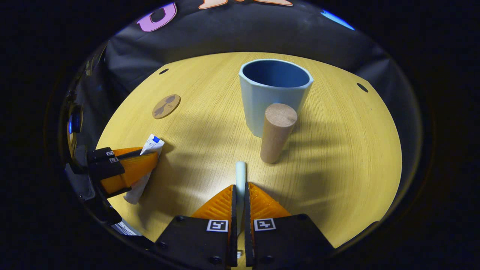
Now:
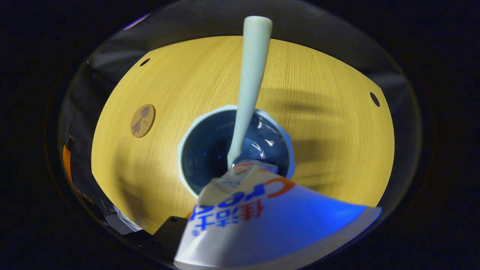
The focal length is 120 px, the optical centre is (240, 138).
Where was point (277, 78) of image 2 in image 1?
hidden
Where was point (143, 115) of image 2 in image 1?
[168, 101]
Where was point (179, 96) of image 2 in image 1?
[203, 87]
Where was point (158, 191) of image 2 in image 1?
[170, 163]
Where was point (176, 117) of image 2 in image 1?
[202, 99]
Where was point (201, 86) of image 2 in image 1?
[222, 80]
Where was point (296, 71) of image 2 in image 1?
hidden
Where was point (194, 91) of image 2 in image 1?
[216, 84]
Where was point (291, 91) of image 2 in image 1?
hidden
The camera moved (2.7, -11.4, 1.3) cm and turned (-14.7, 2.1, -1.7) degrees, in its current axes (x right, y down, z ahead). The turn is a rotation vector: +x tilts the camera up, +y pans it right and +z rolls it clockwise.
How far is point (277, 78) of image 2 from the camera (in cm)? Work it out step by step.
Same point in image 1: hidden, so can't triangulate
Depth ≈ 19.3 cm
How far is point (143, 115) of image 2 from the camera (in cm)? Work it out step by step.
Same point in image 1: (168, 101)
Lens distortion: too large to triangulate
Depth ≈ 20.0 cm
